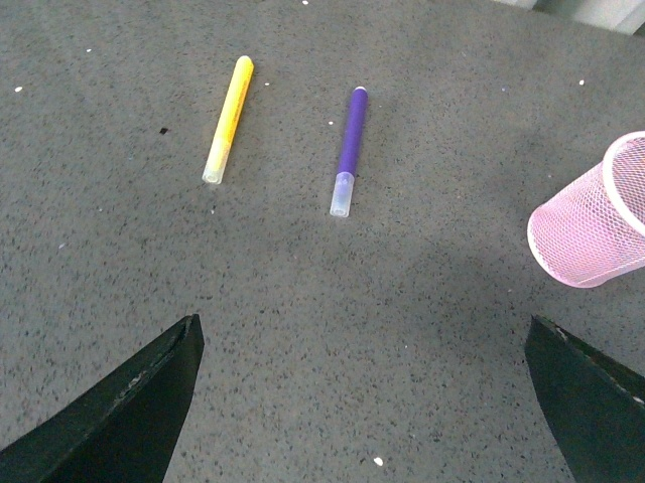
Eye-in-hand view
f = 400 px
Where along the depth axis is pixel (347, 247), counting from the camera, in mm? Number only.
319
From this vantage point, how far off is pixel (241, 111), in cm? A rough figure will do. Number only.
36
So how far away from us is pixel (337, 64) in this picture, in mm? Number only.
394
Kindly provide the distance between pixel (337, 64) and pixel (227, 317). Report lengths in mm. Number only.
266
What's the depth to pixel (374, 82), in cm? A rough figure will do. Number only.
39
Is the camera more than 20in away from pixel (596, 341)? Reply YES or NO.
NO.
